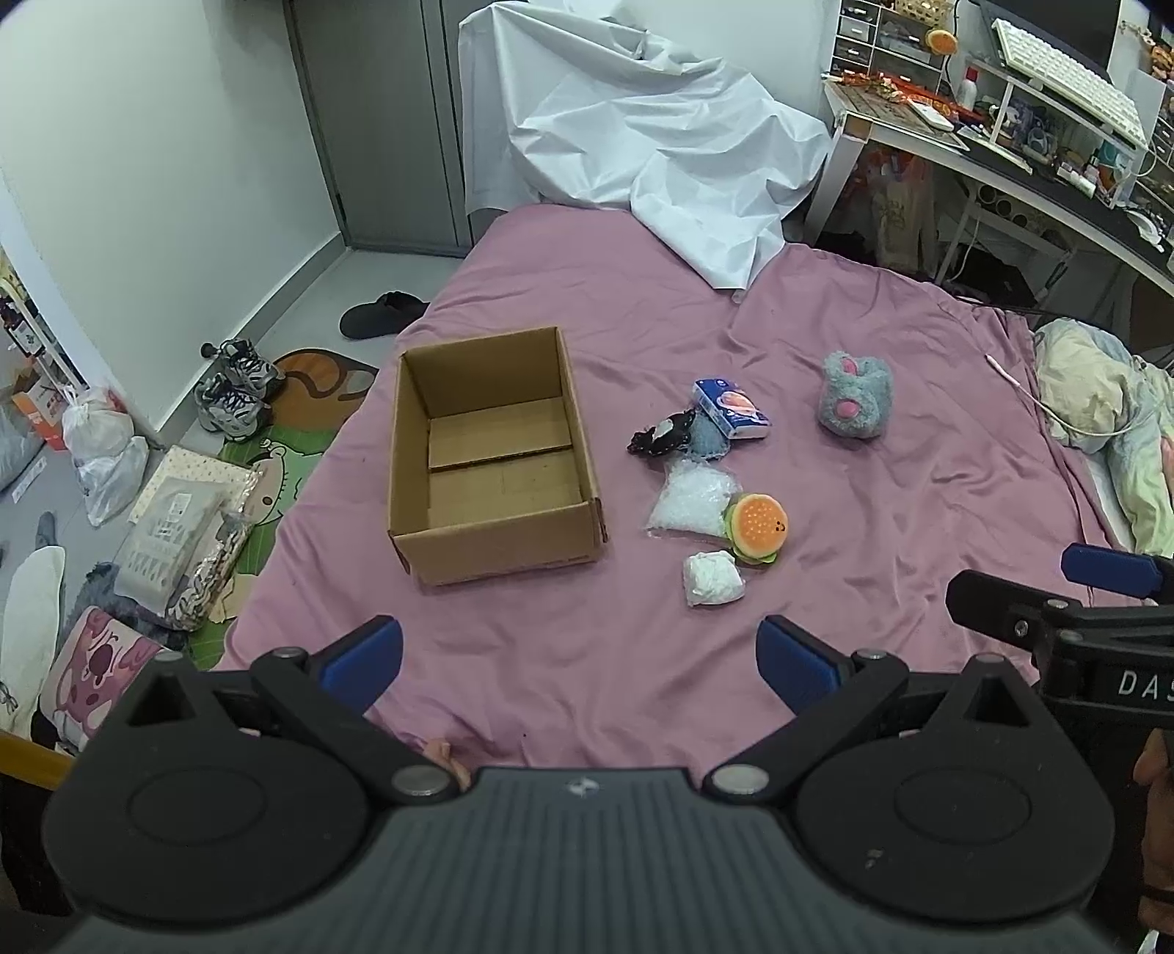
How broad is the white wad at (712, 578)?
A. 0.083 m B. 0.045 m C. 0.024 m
B. 0.045 m

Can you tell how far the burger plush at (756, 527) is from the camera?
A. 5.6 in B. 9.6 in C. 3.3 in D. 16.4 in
D. 16.4 in

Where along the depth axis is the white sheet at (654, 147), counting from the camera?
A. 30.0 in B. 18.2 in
A. 30.0 in

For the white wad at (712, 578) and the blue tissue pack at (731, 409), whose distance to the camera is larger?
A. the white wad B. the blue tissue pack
B. the blue tissue pack

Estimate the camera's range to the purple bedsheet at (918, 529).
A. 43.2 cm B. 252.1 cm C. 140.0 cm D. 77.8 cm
A. 43.2 cm

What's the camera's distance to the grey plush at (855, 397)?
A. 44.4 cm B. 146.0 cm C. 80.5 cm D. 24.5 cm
A. 44.4 cm

